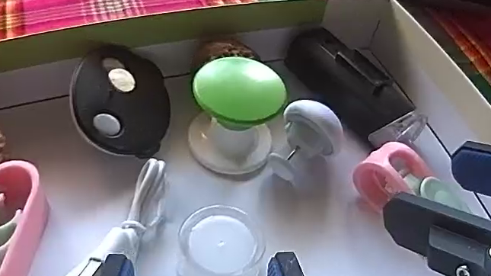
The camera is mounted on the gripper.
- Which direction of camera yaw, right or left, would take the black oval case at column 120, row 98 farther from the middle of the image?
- Right.
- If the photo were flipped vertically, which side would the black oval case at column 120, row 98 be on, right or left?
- Left.
